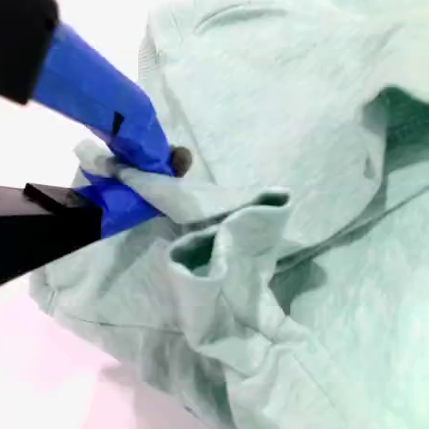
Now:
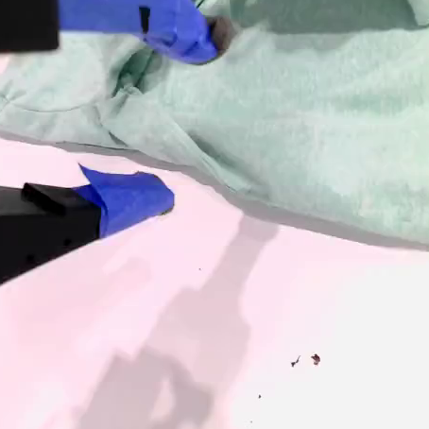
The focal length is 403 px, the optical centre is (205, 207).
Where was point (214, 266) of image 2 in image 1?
out of view
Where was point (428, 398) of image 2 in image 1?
out of view
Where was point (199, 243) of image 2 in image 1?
out of view
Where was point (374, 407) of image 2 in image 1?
out of view
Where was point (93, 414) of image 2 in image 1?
out of view
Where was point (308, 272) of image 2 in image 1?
out of view
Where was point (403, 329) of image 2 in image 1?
out of view
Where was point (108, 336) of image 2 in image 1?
out of view
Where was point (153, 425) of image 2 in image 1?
out of view
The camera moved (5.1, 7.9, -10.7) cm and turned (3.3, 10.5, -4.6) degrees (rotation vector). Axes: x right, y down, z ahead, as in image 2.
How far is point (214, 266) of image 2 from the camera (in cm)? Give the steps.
In image 1: out of view, so can't triangulate
Estimated depth: about 15.5 cm
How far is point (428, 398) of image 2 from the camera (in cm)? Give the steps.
In image 1: out of view, so can't triangulate
Estimated depth: about 11.5 cm
